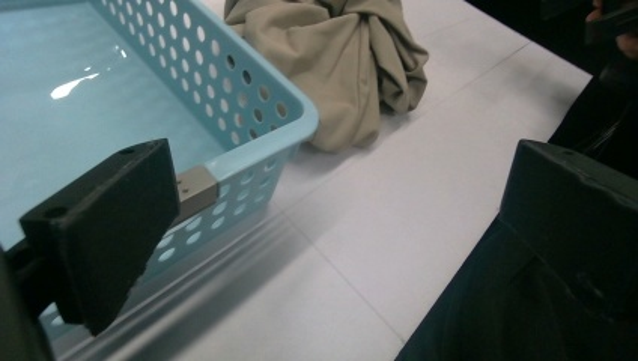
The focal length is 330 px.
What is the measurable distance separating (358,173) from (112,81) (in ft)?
0.646

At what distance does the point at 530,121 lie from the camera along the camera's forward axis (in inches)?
15.00

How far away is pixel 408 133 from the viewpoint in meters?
0.303

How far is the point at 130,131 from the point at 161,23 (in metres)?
0.076

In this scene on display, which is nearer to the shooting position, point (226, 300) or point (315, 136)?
point (226, 300)

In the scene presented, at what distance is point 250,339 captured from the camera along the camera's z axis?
16.5 cm

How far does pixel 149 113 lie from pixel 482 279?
0.270 m

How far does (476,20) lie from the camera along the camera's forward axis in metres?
0.535

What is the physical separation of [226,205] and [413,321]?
12.9 cm

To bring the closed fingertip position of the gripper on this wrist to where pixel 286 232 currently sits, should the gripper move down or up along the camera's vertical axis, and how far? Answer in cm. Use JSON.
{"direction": "down", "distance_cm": 3.7}

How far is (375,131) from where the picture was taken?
10.33 inches

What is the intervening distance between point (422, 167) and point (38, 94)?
0.938 feet

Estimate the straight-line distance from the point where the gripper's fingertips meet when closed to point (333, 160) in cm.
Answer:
14.9

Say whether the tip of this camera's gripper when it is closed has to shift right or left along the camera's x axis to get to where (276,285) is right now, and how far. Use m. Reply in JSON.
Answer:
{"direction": "left", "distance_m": 0.029}

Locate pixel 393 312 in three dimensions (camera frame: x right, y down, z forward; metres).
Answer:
(0.044, 0.079, 0.195)

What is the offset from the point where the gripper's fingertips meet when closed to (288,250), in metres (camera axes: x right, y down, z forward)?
(-0.024, 0.047, 0.092)

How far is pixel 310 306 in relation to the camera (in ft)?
0.602

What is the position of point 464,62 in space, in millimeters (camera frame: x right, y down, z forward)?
(191, -156, 428)

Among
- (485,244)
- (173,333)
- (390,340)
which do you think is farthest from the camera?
(485,244)

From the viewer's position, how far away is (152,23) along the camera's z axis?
0.226 m

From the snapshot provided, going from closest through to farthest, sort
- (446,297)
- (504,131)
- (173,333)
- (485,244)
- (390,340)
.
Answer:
(173,333) < (390,340) < (446,297) < (485,244) < (504,131)

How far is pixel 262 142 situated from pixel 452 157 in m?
0.219

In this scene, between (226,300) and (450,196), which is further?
(450,196)

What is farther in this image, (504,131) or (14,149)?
(504,131)

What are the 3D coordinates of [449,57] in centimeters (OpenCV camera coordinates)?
(17.0, -16.1, 42.5)

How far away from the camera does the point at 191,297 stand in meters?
0.169

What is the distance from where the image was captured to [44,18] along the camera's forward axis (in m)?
0.261
